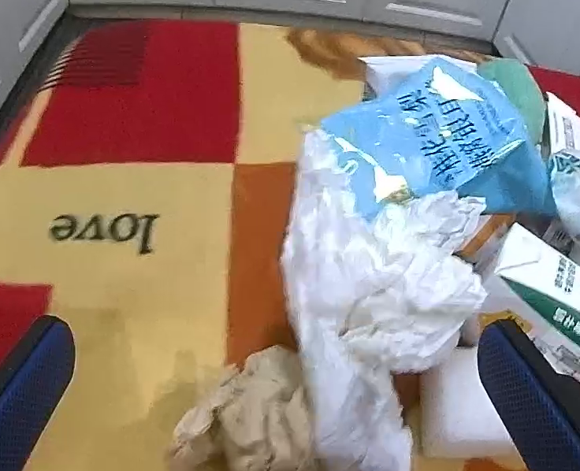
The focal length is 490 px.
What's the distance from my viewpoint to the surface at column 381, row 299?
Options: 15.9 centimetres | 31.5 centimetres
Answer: 15.9 centimetres
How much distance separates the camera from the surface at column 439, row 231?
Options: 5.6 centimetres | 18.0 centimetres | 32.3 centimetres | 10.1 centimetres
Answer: 18.0 centimetres
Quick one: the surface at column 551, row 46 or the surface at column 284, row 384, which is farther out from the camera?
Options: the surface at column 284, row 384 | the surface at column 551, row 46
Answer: the surface at column 551, row 46
